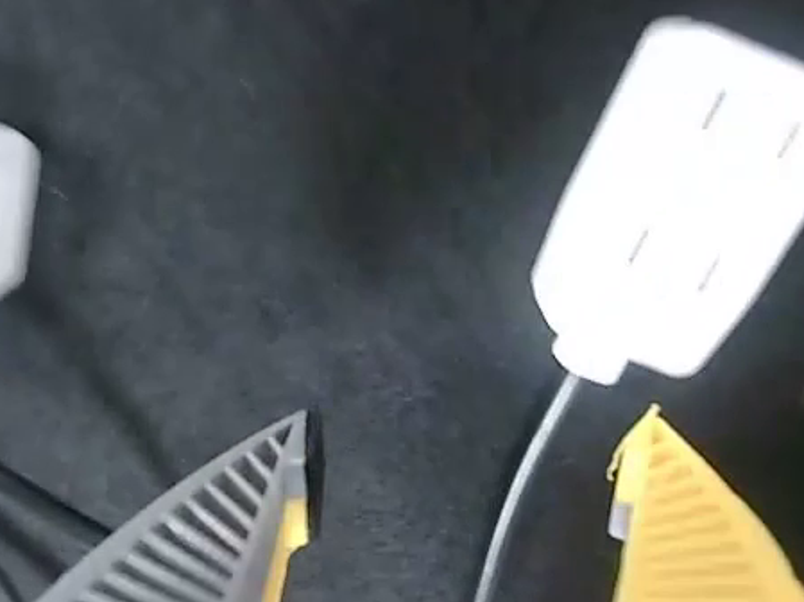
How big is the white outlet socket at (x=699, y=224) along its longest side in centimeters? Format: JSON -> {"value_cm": 5.5}
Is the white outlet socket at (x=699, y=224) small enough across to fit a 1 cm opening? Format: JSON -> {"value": false}
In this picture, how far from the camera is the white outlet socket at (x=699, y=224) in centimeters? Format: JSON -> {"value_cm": 11.8}
